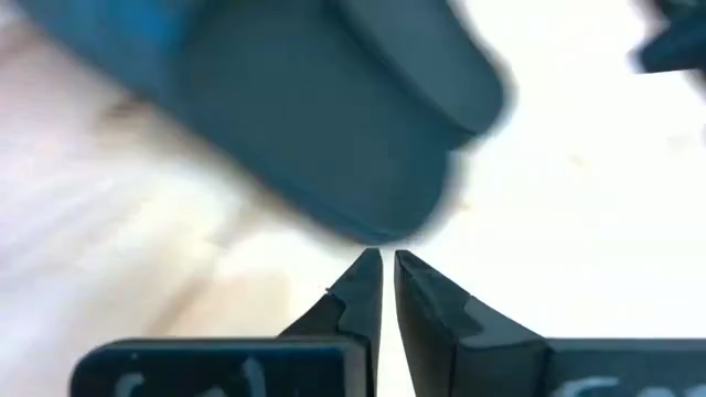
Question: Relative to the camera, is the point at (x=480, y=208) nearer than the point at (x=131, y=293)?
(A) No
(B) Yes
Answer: A

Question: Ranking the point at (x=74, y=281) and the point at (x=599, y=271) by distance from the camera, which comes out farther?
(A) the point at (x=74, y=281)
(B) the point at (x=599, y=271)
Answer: B

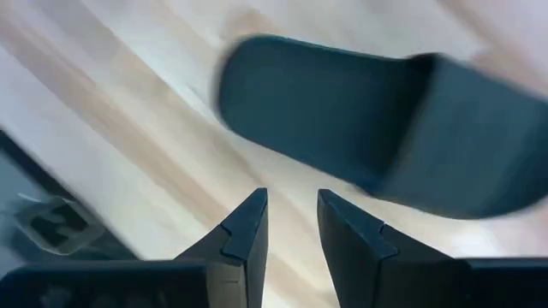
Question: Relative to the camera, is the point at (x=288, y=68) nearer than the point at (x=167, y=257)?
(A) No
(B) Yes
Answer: B

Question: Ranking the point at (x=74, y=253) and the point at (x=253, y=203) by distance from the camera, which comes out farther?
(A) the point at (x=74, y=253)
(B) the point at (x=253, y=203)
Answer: A

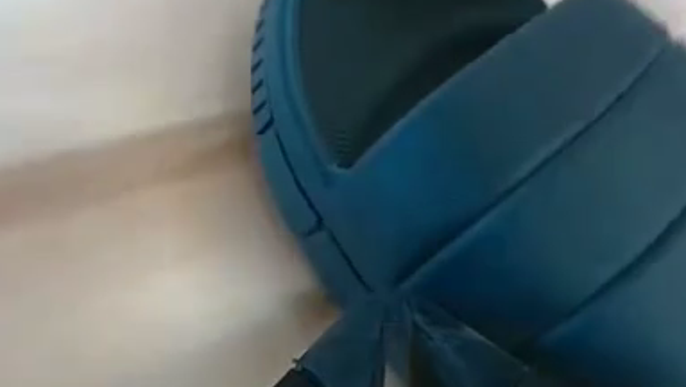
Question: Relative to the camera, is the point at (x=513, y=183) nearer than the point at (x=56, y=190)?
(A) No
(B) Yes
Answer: B

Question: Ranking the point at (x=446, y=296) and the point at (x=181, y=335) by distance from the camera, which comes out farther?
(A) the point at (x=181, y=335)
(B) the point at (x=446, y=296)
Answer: A

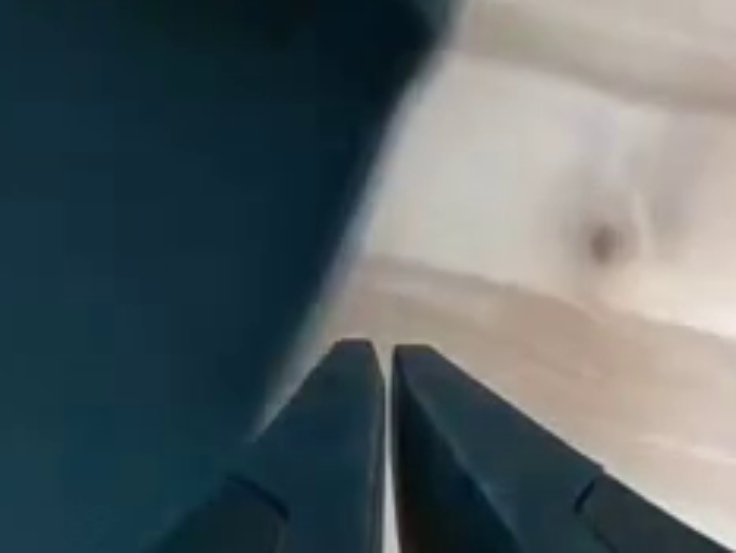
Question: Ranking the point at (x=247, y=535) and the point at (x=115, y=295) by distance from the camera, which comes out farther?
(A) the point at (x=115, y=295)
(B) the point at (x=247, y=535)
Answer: A

